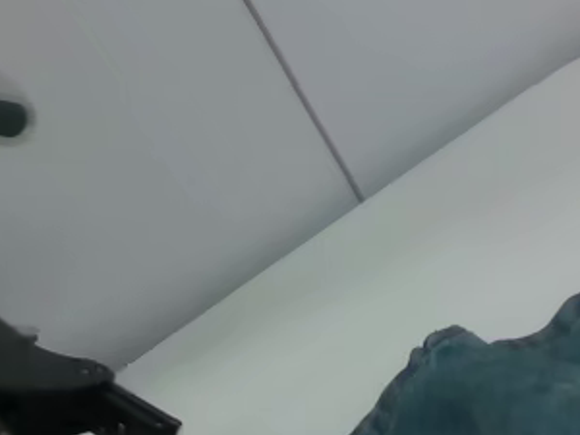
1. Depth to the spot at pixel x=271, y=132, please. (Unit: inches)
Approximately 34.2 inches
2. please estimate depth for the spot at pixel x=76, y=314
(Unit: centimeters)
Approximately 84.8 centimeters
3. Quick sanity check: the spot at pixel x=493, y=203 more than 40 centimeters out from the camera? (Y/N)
Y
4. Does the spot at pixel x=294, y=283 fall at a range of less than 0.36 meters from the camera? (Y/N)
N
